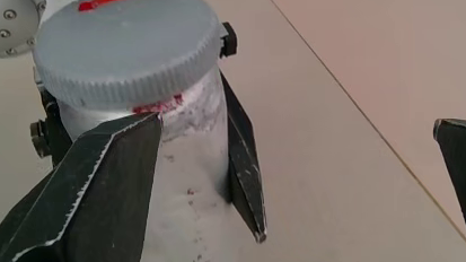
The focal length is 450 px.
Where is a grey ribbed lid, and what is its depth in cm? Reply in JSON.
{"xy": [126, 51], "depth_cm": 11.1}
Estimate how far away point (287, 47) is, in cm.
51.6
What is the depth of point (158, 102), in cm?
12.3
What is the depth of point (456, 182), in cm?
9.5
